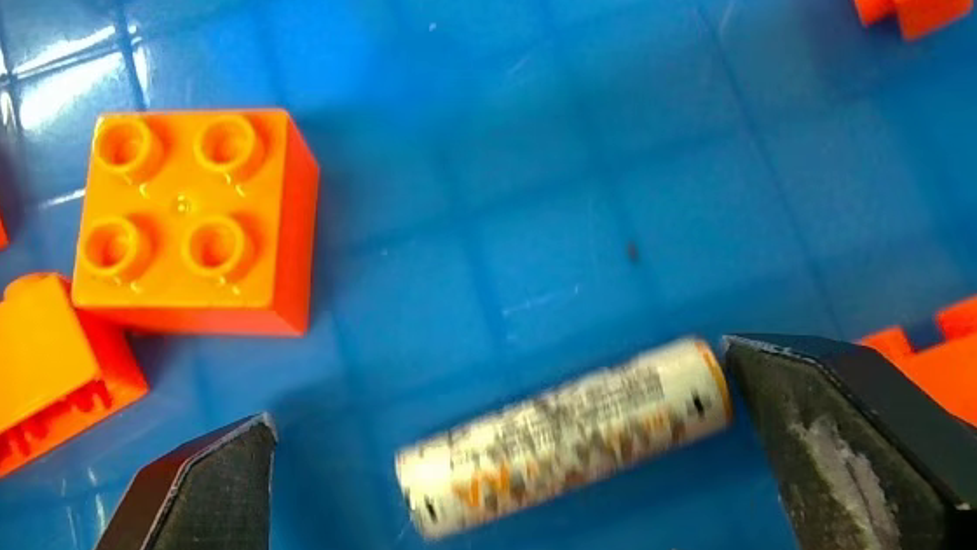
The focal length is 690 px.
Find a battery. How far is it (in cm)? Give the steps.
Position in the image: (562, 435)
Edges: (405, 500), (724, 377)
Size in the image = sqrt((724 - 405)**2 + (500 - 377)**2) = 342 px
True size ~ 4.8 cm
Distance from the camera = focal length * true size / size in the image = 690 * 4.8 / 342 = 9.7 cm
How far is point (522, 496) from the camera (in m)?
0.096
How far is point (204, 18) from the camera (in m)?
0.127
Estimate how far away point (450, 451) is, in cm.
9.8
